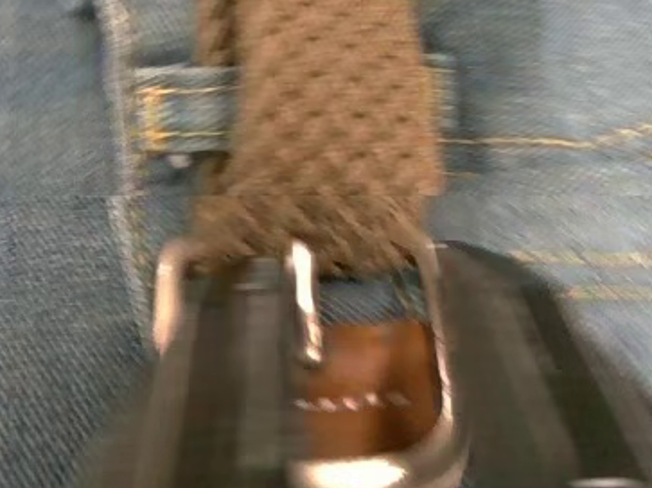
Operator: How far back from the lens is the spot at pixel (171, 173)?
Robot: Looks like 4.4in.
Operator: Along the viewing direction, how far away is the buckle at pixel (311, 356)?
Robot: Depth: 3.7in.
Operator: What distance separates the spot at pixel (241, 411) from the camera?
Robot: 2.7in, roughly.
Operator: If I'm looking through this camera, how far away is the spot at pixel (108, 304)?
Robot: About 4.1in.
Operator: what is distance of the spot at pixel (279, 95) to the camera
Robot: Estimated at 3.9in.
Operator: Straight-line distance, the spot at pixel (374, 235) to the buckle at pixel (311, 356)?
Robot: They're about 0.7in apart.
